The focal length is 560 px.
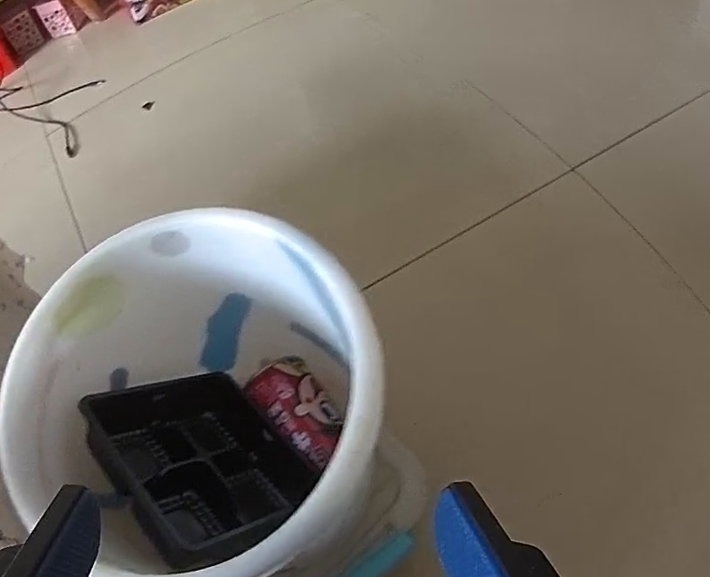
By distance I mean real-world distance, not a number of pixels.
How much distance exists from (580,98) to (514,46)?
0.152 m

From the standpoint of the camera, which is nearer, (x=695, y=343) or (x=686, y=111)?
(x=695, y=343)

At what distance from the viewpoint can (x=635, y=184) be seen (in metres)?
0.665

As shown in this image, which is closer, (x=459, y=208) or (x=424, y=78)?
(x=459, y=208)

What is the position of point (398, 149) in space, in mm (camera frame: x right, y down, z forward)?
(60, -183, 721)

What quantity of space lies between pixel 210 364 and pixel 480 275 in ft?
1.104

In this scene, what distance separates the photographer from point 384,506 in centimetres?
36.5

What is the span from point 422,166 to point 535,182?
0.146 m

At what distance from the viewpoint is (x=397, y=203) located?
0.673 meters

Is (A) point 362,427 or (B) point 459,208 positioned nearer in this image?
(A) point 362,427

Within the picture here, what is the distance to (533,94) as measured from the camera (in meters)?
0.767

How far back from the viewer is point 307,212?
67.7 centimetres

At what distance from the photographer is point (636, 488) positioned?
47.2 centimetres

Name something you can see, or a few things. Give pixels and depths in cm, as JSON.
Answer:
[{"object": "black plastic tray", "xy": [203, 467], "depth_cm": 29.2}, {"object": "white bin", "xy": [356, 381], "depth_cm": 22.0}, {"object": "red wrapper", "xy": [298, 412], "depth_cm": 35.0}]

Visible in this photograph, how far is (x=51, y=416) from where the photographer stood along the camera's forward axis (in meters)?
0.256

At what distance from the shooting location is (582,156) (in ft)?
2.280

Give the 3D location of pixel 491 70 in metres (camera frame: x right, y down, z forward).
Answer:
(0.218, -0.338, 0.801)

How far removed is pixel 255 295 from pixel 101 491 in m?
0.145
